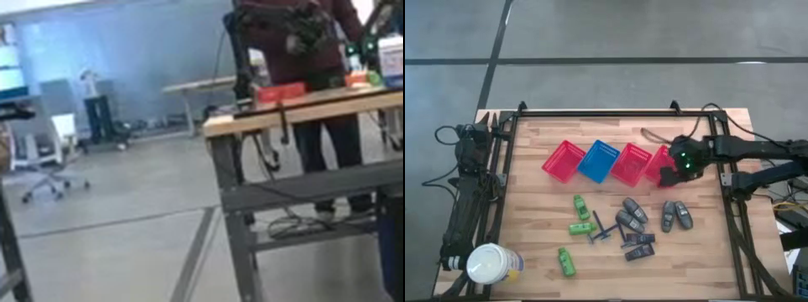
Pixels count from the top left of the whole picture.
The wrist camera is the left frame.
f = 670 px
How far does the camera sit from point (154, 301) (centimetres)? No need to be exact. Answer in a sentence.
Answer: From the viewpoint of this photo, point (154, 301) is 302 centimetres away.
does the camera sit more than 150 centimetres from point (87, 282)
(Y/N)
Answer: Y.
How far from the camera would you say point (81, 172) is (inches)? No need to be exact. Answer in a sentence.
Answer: Point (81, 172) has a depth from the camera of 212 inches.
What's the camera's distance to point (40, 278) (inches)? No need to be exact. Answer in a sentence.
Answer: The estimated depth of point (40, 278) from the camera is 144 inches.
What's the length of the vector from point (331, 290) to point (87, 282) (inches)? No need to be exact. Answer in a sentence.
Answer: Between point (331, 290) and point (87, 282), the distance is 53 inches.
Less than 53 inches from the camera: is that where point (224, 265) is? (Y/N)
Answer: N.
